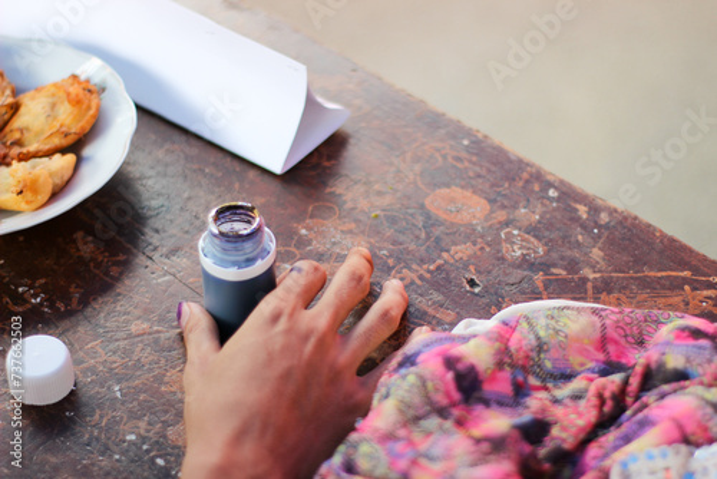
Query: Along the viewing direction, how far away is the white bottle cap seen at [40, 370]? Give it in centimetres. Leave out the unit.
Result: 49.7
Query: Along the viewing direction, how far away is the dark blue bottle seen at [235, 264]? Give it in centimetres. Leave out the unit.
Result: 49.7
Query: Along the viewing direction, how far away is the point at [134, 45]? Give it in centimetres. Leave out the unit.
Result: 68.9
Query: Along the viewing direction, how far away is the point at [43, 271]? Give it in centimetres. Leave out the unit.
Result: 56.7
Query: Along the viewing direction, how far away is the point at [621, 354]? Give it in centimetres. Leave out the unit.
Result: 49.1
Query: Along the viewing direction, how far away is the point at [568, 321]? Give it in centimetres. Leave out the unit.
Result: 49.7
